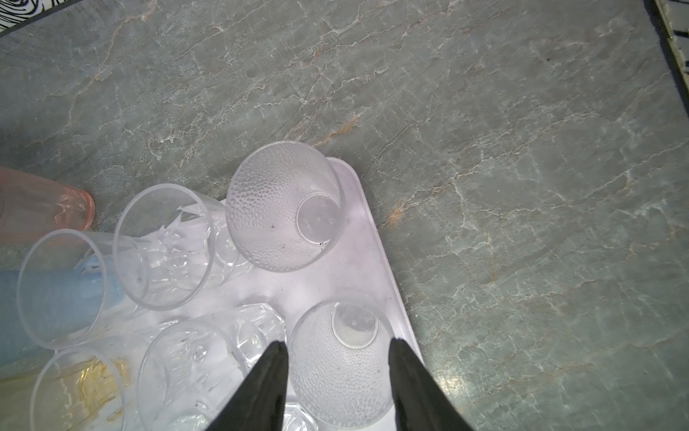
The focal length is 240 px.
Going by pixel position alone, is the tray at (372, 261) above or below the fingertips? Above.
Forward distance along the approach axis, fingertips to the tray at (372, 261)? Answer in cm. 12.5 cm.
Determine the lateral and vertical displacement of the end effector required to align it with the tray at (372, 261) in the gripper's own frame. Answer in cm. 3.7 cm right, 5.5 cm down.
